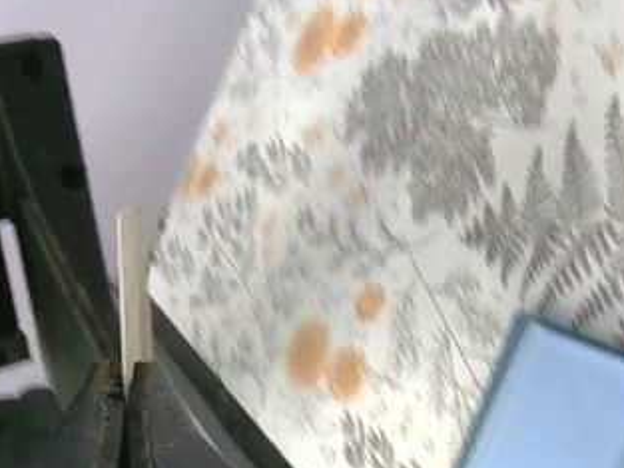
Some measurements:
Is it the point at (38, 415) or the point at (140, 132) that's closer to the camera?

The point at (38, 415).

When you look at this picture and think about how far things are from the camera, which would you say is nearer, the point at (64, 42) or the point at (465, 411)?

The point at (465, 411).

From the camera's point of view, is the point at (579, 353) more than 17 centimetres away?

Yep.

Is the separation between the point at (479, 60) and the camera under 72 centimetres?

Yep.

